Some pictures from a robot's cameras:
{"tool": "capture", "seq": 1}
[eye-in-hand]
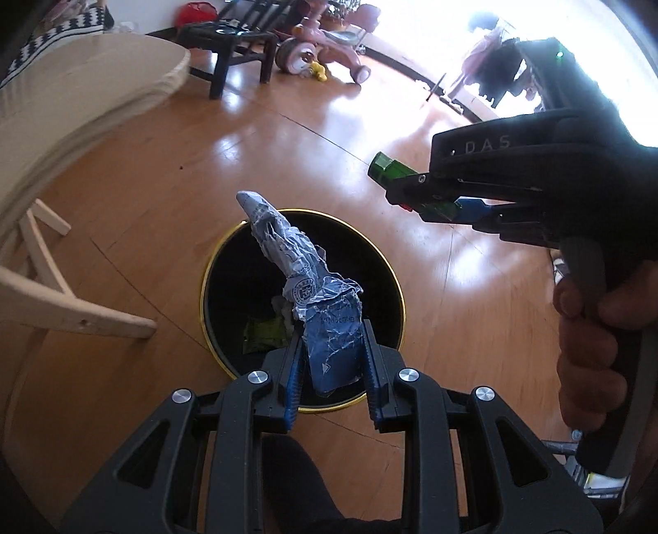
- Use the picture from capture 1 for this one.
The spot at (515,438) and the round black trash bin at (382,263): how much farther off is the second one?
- about 30.1 cm
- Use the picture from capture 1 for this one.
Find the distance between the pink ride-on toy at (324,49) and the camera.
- about 112.8 cm
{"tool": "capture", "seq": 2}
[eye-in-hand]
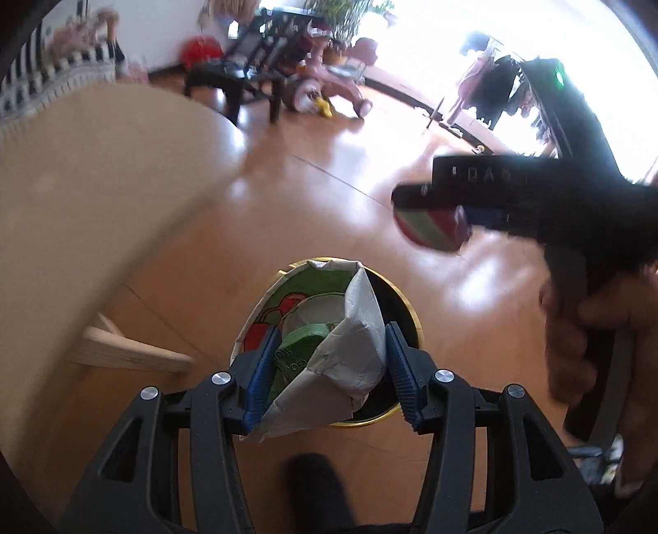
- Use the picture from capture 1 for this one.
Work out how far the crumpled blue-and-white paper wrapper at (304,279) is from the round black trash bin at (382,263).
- about 23.7 cm
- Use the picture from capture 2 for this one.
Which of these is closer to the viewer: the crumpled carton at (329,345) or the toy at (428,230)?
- the crumpled carton
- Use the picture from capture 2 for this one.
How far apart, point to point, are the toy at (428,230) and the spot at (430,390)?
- about 12.2 cm
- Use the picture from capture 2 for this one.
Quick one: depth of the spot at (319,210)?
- about 83.3 cm
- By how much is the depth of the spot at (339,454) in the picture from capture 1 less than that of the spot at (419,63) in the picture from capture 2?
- 164.5 cm
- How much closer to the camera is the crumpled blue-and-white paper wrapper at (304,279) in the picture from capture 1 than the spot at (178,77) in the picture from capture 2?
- 115.4 cm
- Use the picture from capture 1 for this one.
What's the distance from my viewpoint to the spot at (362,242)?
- about 34.8 cm
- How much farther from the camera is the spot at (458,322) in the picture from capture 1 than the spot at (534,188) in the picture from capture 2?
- 63.2 cm
